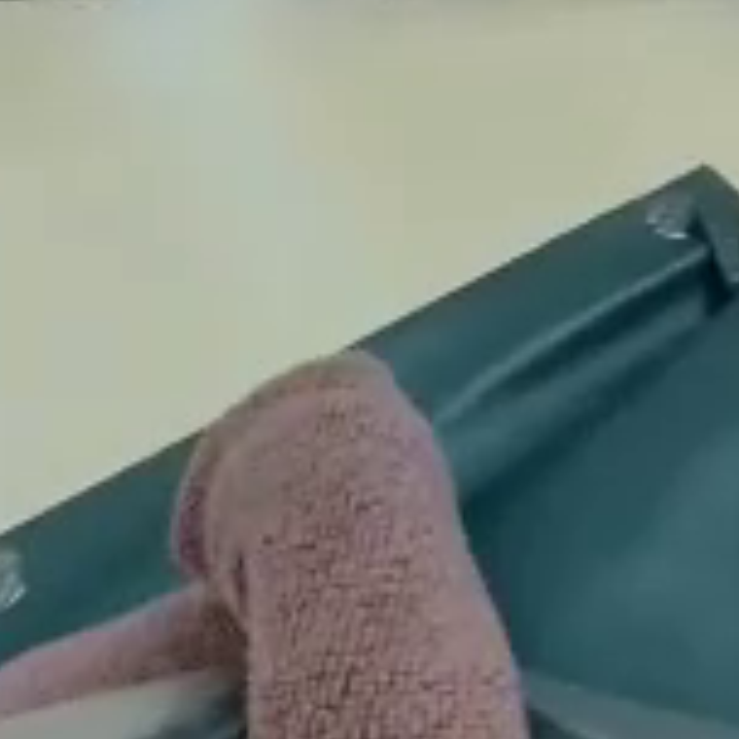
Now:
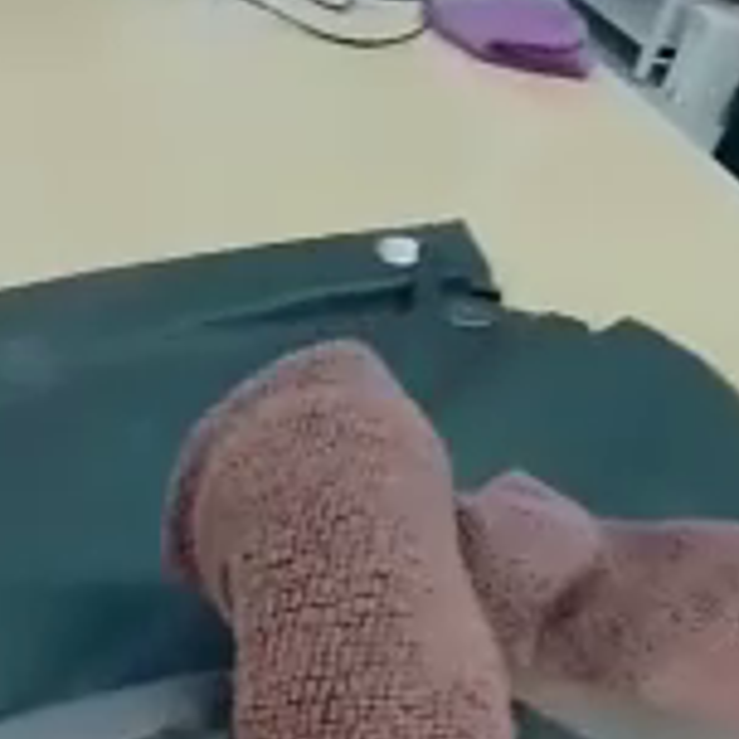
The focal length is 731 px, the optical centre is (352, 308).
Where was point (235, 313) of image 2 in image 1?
[535, 355]
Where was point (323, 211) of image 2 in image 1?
[534, 194]
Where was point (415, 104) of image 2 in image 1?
[511, 33]
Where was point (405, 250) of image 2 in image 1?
[675, 218]
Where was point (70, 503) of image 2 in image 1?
hidden
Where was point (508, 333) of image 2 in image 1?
out of view
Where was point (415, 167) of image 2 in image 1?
[573, 103]
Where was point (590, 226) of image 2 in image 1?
out of view
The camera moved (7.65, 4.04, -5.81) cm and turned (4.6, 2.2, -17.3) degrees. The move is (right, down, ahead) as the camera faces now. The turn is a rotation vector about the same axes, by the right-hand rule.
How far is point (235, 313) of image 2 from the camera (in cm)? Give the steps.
In image 1: (535, 355)
Lens distortion: small
With the camera's turn undone = (535, 355) rotated by (-4.6, -2.2, 17.3) degrees = (477, 461)
Disparity in x = 477 - 235 = 242 px
Pixels from centre = 477 - 352 = 125 px
Depth = (focal length × move right - pixels from centre × move ahead) / disparity = (731 × 7.65 - 125 × (-5.81)) / 242 = (5592.15 - (-726.25)) / 242 = 6318.4 / 242 = 26.1 cm
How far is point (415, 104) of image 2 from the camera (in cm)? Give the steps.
In image 1: (511, 33)
Lens distortion: too large to triangulate
Depth by eye ≈ 45.9 cm
